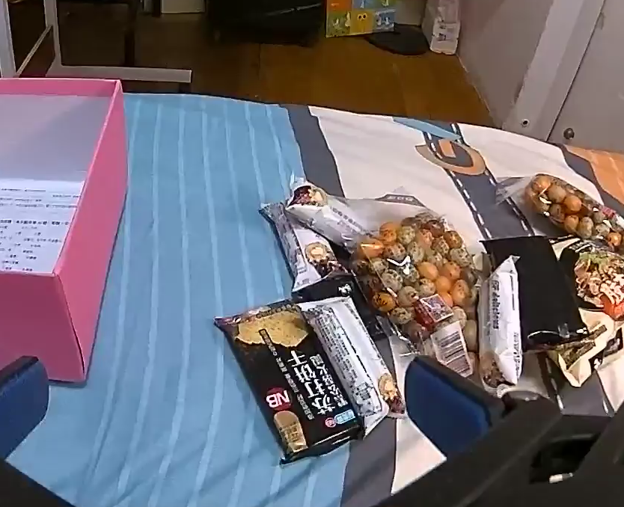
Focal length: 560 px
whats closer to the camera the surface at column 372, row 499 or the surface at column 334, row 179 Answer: the surface at column 372, row 499
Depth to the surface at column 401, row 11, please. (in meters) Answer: approx. 1.81 m
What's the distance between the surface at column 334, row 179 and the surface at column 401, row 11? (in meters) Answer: approx. 1.52 m
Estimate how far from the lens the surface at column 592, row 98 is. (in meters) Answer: approx. 1.37 m
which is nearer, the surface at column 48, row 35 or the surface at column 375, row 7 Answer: the surface at column 48, row 35
